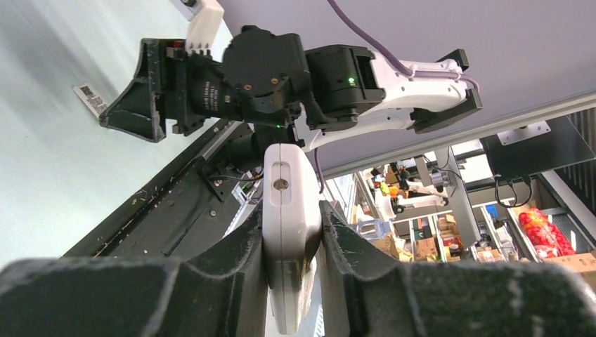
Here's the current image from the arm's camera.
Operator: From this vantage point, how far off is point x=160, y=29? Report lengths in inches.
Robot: 19.8
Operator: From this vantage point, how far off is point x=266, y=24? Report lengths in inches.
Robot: 27.8
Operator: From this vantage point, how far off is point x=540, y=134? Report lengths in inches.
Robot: 31.4
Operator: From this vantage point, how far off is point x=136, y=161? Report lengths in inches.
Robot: 15.7
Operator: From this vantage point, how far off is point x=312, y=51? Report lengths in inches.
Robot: 12.5
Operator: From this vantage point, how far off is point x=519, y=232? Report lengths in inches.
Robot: 152.4
